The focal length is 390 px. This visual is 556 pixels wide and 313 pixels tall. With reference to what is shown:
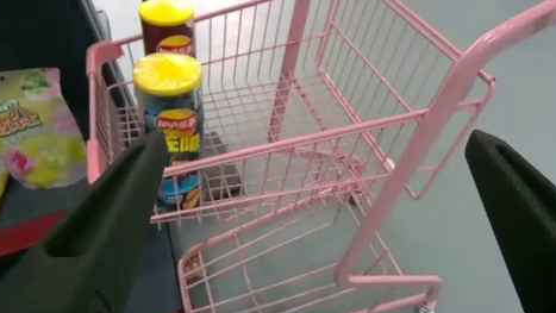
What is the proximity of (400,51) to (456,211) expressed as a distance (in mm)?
884

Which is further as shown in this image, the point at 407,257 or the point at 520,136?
the point at 520,136

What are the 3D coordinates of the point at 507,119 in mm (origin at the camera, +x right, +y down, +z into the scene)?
(900, -144, 1521)

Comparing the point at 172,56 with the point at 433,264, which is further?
the point at 433,264

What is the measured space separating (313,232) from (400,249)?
25.3 centimetres

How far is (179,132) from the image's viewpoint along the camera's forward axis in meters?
0.422

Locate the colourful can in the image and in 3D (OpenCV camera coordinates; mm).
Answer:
(169,120), at (-111, -37, 408)

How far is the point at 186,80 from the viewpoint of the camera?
0.385 meters

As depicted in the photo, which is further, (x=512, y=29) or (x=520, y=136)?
(x=520, y=136)

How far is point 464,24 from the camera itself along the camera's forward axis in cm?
205.5

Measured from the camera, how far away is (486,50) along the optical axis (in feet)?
1.243

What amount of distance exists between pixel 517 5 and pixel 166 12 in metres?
2.304

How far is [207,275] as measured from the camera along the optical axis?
1029 mm

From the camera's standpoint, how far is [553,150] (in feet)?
4.647

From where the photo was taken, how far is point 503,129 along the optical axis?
148.4 centimetres

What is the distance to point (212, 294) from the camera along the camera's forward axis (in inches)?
39.75

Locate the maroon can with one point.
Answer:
(167,26)

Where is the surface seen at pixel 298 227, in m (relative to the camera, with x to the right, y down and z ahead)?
(0.062, 0.211, 1.160)

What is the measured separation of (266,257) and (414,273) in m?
0.412
